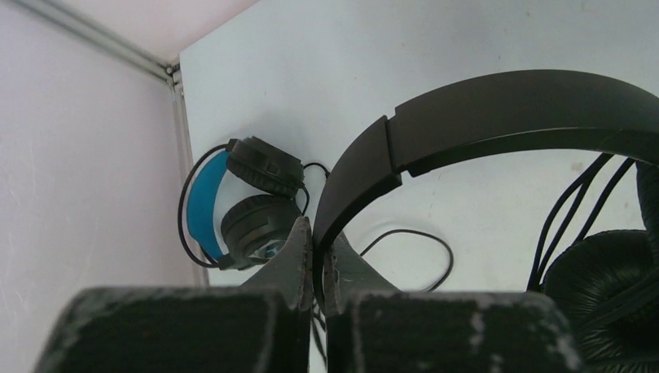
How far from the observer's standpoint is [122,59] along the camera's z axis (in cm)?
61.8

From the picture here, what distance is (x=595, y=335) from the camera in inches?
5.82

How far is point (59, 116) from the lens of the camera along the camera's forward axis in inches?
19.07

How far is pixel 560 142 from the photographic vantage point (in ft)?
0.25

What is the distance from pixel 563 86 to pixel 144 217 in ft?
1.95

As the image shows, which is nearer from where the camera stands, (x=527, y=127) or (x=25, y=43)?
(x=527, y=127)

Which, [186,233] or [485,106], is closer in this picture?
[485,106]

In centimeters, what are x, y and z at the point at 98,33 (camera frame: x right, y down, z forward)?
(-38.3, -25.4, 57.0)

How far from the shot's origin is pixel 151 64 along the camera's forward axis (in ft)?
2.17

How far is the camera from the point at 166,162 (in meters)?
0.64

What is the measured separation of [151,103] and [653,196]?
714 mm

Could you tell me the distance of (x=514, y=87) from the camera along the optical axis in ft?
0.28

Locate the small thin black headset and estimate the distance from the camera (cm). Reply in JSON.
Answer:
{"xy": [499, 118], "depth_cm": 7.8}

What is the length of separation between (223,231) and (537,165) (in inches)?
14.11

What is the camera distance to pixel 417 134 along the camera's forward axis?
3.38 inches

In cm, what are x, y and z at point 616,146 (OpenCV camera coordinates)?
(6.3, -0.9, 7.7)

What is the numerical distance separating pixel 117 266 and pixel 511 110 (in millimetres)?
551
